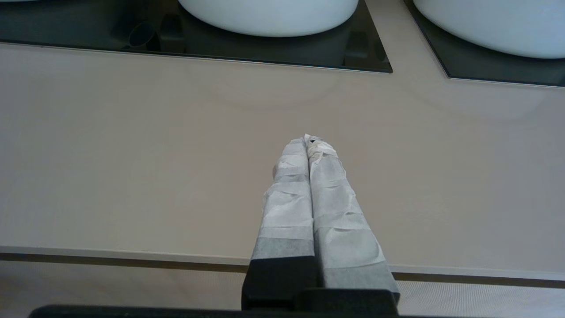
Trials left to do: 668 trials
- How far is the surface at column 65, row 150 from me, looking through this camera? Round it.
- 11 in.
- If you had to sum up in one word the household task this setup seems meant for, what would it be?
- Cooking
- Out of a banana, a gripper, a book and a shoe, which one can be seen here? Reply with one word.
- Gripper
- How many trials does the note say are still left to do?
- There are 668 trials left to do.
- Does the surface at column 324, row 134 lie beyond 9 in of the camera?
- Yes.
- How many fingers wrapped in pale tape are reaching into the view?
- Two fingers
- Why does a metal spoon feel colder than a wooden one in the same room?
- Metal conducts heat away from your hand faster than wood does.
